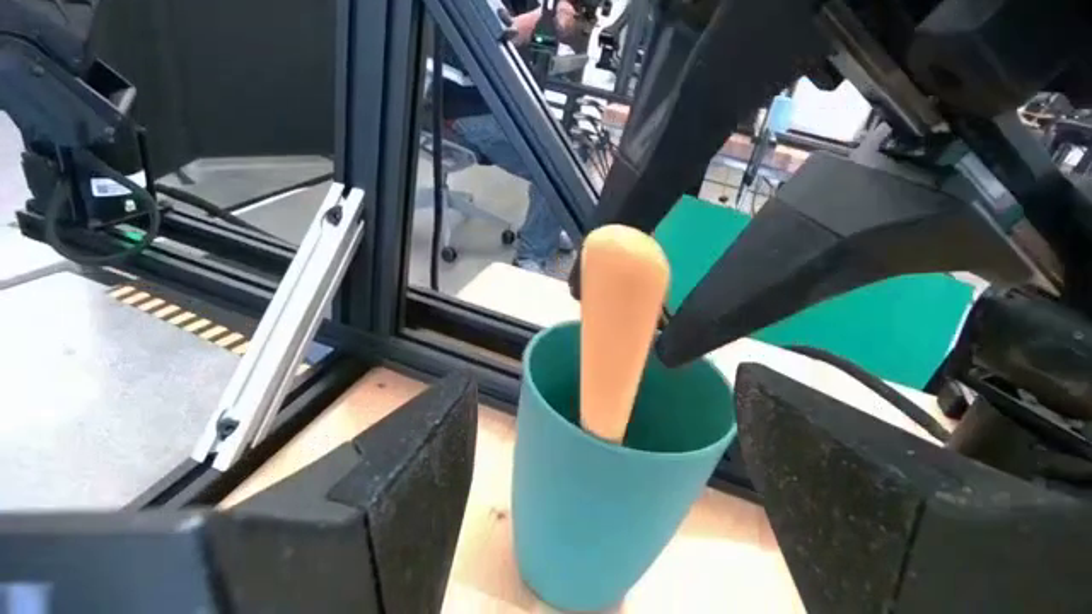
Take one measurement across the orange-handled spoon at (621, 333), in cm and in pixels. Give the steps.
Physical size: about 1.9 cm
Opposite edges: (579, 333), (656, 333)
Size in pixels = 656 - 579 = 77 px
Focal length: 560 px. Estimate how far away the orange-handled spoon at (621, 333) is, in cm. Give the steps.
Depth = focal length * physical size / size in pixels = 560 * 1.9 / 77 = 13.8 cm
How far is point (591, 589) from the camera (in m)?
0.216
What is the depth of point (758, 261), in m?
0.144
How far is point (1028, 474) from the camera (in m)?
0.266
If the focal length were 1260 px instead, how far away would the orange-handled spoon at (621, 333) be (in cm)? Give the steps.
Depth = focal length * physical size / size in pixels = 1260 * 1.9 / 77 = 31.1 cm
